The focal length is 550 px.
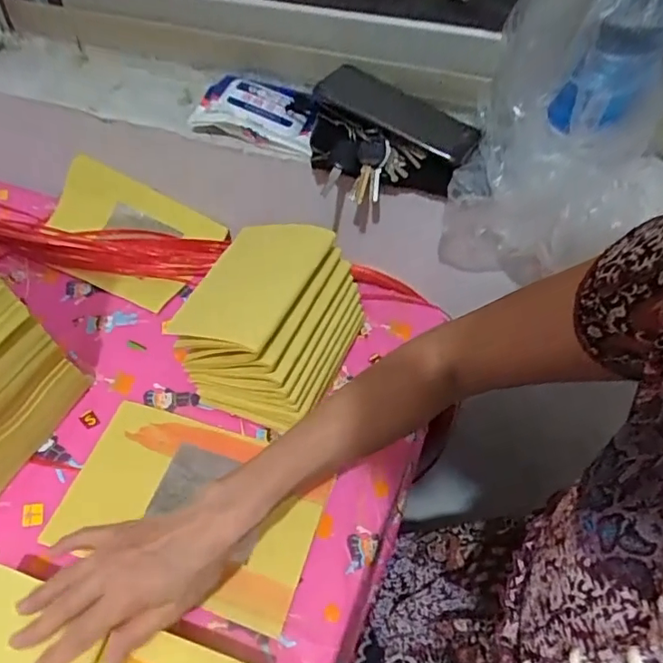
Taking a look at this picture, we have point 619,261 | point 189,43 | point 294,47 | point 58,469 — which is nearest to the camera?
point 619,261

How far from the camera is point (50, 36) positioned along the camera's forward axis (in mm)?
773

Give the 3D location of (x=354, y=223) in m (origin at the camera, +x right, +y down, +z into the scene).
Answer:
(0.022, -0.119, 0.640)

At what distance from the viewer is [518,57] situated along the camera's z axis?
527 millimetres

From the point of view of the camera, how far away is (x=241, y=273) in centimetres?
53.6

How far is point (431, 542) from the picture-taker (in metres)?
0.62

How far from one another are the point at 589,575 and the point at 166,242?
0.58 meters

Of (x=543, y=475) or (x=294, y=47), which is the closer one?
(x=294, y=47)

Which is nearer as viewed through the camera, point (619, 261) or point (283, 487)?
point (619, 261)

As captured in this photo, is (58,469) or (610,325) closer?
(610,325)

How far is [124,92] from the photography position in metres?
0.67

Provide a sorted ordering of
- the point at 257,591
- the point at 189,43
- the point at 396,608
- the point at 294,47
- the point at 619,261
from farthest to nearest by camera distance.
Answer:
the point at 189,43
the point at 294,47
the point at 396,608
the point at 257,591
the point at 619,261

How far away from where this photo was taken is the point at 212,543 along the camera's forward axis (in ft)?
1.19

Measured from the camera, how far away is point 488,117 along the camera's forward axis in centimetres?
59.4

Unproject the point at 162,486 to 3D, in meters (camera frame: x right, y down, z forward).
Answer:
(-0.157, 0.144, 0.477)

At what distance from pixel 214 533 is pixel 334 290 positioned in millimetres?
264

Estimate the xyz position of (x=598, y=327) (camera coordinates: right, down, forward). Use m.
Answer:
(0.147, 0.000, 0.329)

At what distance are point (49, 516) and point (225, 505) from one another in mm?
213

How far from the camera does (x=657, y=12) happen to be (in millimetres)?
448

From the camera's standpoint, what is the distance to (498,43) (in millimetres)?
545

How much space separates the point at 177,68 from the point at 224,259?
1.162 ft

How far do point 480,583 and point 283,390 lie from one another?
258 mm

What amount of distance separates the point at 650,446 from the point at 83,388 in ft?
1.64
